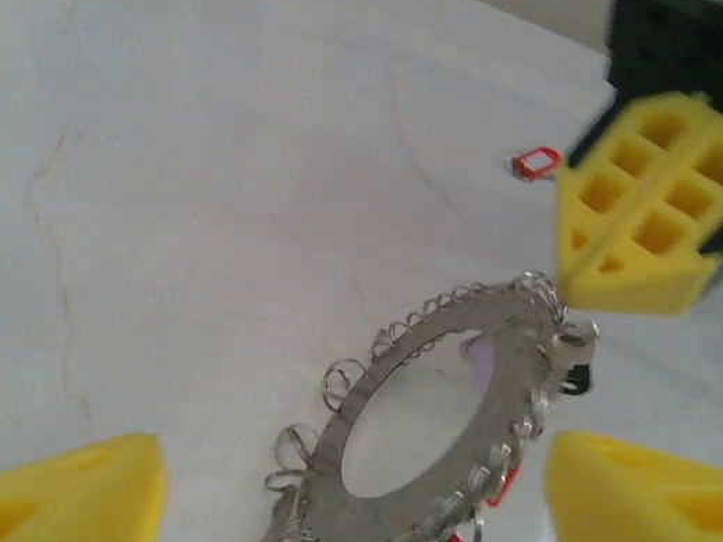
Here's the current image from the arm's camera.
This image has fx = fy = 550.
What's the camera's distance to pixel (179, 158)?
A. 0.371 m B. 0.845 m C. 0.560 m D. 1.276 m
A

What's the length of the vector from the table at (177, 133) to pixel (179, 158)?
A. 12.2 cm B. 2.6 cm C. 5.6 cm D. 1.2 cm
B

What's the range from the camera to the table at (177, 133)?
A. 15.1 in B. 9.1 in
A

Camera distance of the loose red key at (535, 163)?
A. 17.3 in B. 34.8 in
A

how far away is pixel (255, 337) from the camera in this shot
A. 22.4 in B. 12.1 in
B

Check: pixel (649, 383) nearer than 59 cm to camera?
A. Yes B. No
A

